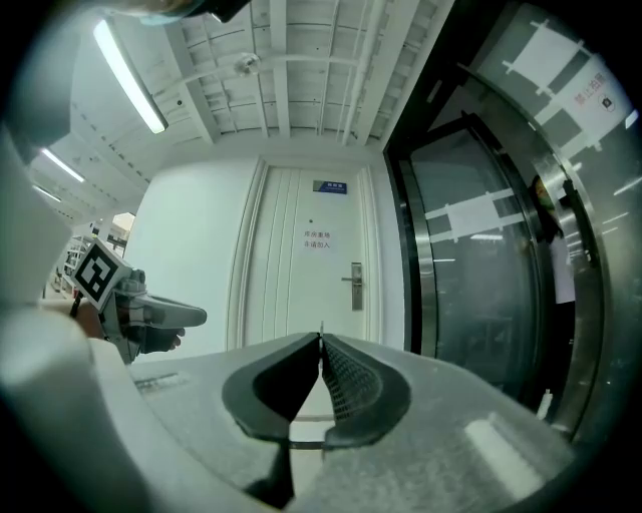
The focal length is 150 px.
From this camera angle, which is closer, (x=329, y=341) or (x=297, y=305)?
(x=329, y=341)

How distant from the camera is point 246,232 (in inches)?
38.89

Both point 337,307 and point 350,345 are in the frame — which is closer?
point 350,345

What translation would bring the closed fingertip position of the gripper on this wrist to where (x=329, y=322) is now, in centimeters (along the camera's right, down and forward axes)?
(5.4, 39.0, 82.0)

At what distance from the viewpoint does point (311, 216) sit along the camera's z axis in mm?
1099

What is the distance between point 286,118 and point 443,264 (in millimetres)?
1728

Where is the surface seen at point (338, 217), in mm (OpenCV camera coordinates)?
(123, -273, 1116)

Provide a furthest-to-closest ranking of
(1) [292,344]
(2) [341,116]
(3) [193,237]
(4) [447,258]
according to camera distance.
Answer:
(2) [341,116] > (3) [193,237] > (4) [447,258] > (1) [292,344]

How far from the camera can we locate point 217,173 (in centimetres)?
110.7

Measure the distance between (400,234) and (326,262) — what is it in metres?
0.608

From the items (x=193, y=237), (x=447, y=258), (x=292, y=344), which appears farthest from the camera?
(x=193, y=237)

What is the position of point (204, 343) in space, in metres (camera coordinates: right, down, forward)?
(-0.781, 0.592, 0.758)

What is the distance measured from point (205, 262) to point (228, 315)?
1.338ft

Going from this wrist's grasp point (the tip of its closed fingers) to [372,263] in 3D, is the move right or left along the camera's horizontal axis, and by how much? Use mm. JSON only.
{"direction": "right", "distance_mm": 352}

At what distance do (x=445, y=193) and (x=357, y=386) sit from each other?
113.0cm

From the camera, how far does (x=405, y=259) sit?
1000mm

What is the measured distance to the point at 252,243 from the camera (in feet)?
3.276

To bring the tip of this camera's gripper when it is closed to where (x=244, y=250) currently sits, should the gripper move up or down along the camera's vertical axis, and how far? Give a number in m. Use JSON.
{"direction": "up", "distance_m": 0.073}

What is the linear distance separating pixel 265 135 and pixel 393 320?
1994 millimetres

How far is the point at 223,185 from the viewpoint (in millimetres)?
1073

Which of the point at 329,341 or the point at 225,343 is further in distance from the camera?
the point at 225,343

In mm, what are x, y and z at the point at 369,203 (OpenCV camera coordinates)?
(371, -393, 1120)

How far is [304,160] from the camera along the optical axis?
1203 millimetres

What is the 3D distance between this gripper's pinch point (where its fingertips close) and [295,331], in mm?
918

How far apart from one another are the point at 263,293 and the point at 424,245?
3.753 feet

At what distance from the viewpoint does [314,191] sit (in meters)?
1.159

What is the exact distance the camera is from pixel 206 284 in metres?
0.863
